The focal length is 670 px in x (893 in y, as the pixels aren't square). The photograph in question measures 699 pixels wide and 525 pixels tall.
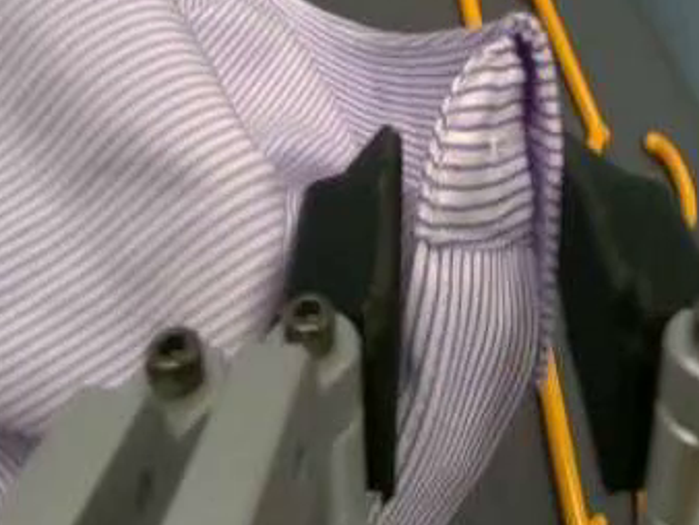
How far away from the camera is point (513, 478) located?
31.6cm

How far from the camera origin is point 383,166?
125mm

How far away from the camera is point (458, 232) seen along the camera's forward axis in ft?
0.428

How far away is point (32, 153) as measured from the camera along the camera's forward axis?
0.150m

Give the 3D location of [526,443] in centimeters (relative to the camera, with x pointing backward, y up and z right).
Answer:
(-32.6, -6.6, 8.7)

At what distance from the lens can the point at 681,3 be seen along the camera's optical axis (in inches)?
22.20

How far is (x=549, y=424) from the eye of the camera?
33.1cm

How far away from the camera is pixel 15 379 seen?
143 mm

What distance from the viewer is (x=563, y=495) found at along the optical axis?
32.3cm

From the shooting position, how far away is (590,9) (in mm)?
498
